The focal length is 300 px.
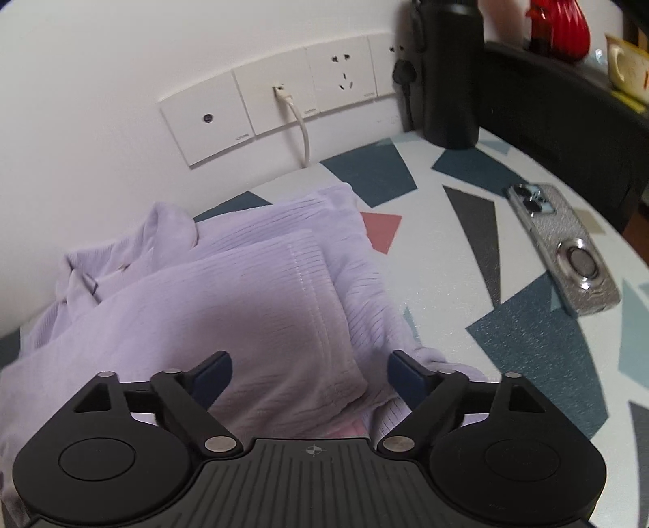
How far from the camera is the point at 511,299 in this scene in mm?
211

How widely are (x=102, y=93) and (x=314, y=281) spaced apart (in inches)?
11.48

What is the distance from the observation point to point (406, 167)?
1.108ft

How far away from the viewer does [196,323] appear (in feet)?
0.631

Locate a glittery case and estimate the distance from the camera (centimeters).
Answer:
(564, 248), 21.2 centimeters

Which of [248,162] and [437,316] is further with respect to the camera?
[248,162]

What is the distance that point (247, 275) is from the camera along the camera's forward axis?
20.6 cm

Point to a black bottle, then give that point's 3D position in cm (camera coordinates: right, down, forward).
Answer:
(446, 73), at (16.6, -24.9, 27.3)

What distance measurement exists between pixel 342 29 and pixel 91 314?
415 mm

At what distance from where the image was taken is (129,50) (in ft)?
0.648

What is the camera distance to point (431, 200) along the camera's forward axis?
297 mm

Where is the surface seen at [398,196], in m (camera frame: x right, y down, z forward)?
(0.097, -0.091, 0.308)

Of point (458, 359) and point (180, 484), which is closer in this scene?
point (180, 484)

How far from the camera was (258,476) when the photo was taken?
4.7cm

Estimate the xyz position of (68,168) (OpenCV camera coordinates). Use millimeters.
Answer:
(-270, -128, 246)

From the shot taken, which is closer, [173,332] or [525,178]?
[173,332]

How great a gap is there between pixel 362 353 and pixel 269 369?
0.180 feet

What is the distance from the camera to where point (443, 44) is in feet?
0.794

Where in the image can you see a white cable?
(292, 106)

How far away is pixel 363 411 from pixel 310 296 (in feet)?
0.256
